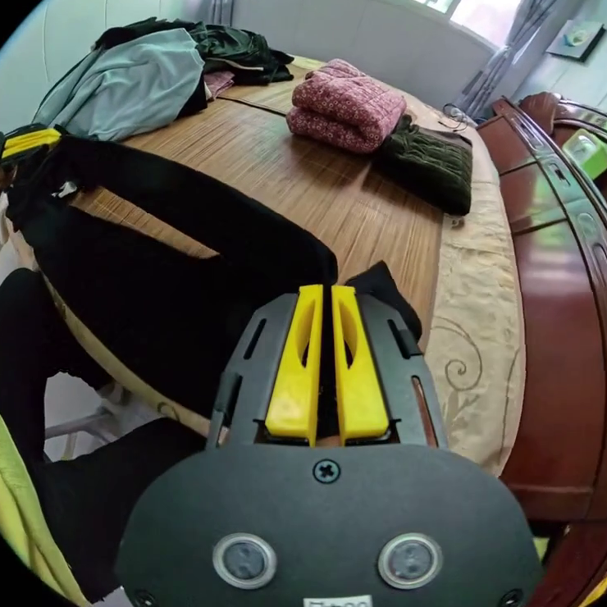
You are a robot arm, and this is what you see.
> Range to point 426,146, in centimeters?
Approximately 60.3 centimeters.
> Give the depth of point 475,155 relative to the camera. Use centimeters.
Estimated at 70.4 centimeters.
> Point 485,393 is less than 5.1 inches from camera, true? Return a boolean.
false
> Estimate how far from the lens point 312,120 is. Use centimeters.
I'd say 56.1 centimeters.
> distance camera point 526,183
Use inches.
19.1 inches.
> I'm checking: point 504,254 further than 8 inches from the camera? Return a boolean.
true
